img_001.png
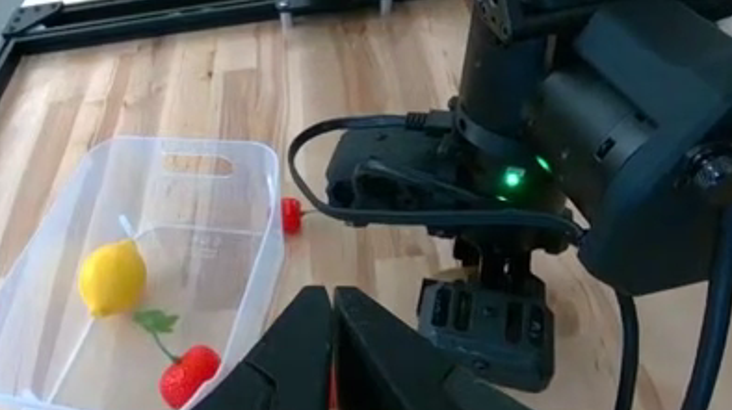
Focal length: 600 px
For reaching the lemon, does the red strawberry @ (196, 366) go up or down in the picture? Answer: up
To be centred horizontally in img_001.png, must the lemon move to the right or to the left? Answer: right
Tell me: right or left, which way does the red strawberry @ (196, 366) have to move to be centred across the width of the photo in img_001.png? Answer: right
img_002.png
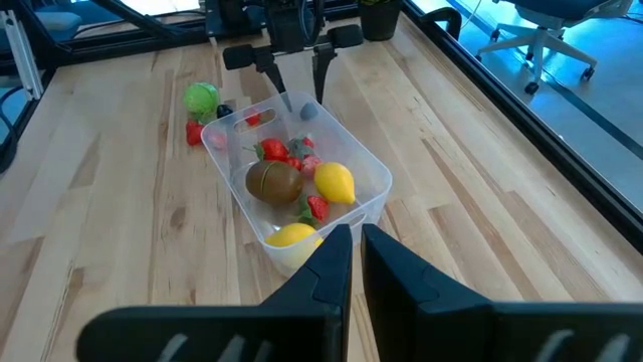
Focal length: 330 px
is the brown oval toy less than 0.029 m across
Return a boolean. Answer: False
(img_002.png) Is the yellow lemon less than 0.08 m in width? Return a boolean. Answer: True
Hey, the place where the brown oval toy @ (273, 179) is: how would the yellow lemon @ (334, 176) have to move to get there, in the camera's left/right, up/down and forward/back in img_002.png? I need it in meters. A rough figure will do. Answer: left by 0.07 / down by 0.00 / forward by 0.03
